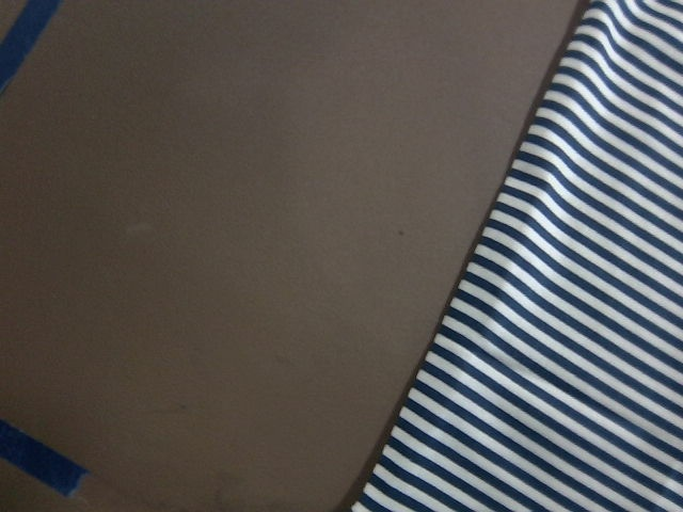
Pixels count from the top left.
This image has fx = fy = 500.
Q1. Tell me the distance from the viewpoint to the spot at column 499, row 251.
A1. 162 millimetres

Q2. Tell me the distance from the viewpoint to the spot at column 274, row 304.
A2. 160 millimetres

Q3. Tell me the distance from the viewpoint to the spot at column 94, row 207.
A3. 162 millimetres

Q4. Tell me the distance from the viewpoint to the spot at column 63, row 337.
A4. 159 millimetres

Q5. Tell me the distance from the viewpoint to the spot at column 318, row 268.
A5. 161 millimetres

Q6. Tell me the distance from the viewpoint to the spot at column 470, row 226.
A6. 163 millimetres

